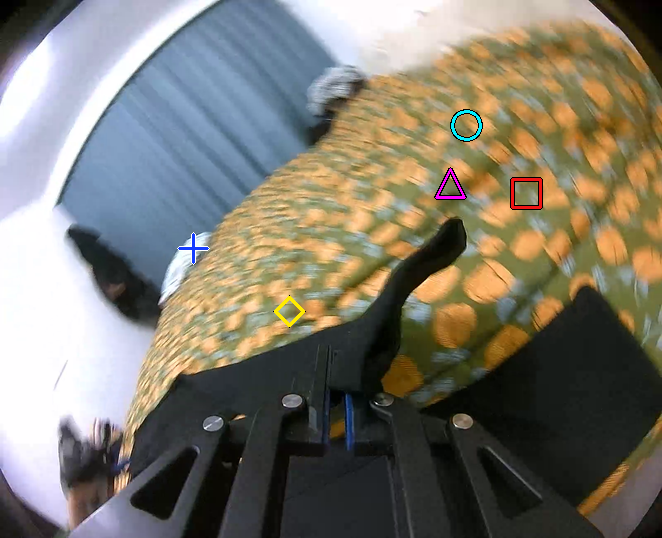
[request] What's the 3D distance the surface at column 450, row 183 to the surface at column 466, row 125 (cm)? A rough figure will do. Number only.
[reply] 19
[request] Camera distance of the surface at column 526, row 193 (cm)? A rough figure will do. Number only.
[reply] 23
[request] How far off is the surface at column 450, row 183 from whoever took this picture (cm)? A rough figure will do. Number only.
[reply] 31
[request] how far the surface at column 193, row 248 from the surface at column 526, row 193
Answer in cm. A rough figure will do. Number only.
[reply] 157
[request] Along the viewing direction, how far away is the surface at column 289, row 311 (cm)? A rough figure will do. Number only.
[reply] 41
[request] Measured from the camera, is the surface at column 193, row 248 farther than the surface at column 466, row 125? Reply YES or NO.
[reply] YES.
